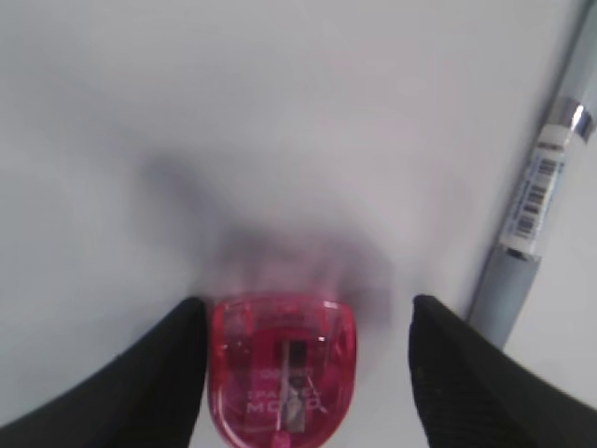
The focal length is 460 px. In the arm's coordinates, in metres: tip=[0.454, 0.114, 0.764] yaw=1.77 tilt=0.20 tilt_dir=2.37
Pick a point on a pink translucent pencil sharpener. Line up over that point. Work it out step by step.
Pink translucent pencil sharpener: pixel (282, 368)
Where the gripper would land: (307, 329)
Gap right in the picture ~ -0.008 m
Gap up in the picture ~ -0.004 m
Picture right, in the arm's axes = (cos(yaw), sin(yaw)) = (cos(1.77), sin(1.77)) = (-0.198, 0.980)
Picture up, in the arm's axes = (-sin(yaw), cos(yaw)) = (-0.980, -0.198)
Move = gap right * picture right + gap up * picture up = -0.008 * (-0.198, 0.980) + (-0.004) * (-0.980, -0.198) = (0.006, -0.007) m
Goal = tip + move = (0.454, 0.114) + (0.006, -0.007) = (0.460, 0.107) m
Distance to move = sqrt(0.006**2 + (-0.007)**2) = 0.009 m
Lined up to begin with (within 0.02 m)? 0.009 < 0.02, so yes
